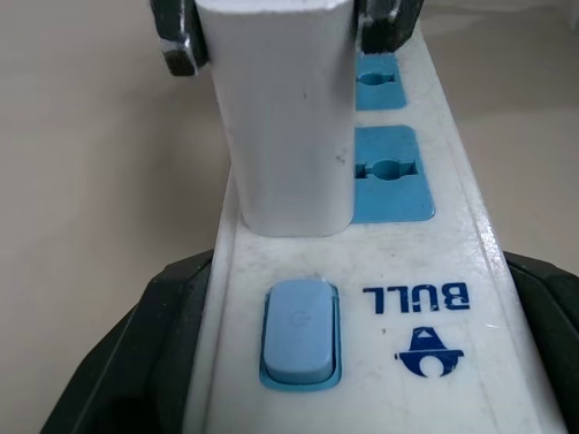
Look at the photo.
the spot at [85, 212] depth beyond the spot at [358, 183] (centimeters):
4.6
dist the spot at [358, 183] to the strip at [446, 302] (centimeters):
3.3
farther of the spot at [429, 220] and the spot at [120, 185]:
spot at [120, 185]
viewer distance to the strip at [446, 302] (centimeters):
7.6
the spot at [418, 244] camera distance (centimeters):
8.5
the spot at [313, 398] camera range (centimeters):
6.8
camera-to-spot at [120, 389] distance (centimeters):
6.1
